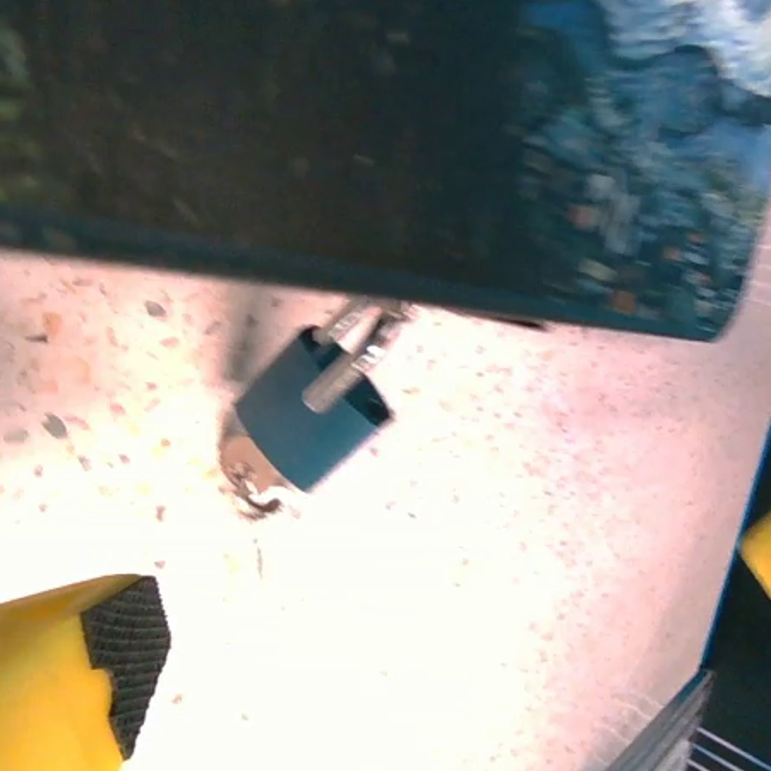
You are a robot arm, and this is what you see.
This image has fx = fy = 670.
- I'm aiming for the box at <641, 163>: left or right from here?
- right
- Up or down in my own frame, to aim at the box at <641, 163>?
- up
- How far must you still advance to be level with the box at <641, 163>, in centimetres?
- approx. 3.5 centimeters
